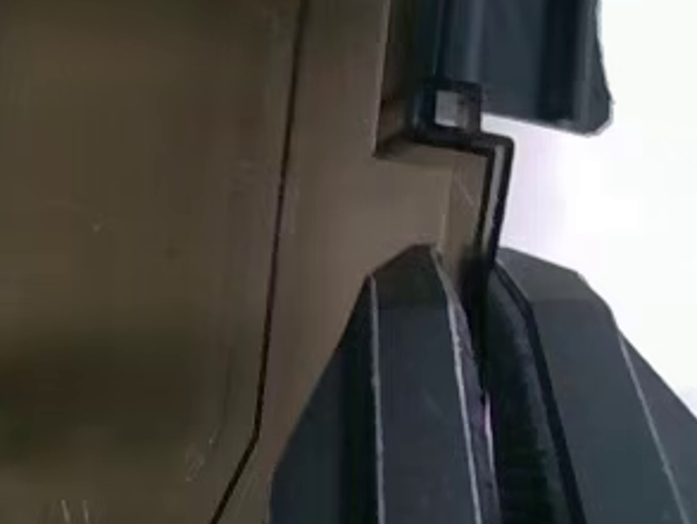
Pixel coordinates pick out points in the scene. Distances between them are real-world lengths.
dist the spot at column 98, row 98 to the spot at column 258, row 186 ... 2.2cm.
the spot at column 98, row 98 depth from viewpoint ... 11.2cm.
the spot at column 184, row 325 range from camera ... 11.3cm.
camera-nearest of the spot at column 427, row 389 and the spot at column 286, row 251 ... The spot at column 427, row 389.
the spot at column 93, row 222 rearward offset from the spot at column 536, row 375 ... 3.8cm.
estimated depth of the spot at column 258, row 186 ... 11.7cm.
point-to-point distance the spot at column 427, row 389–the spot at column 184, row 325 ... 4.9cm.
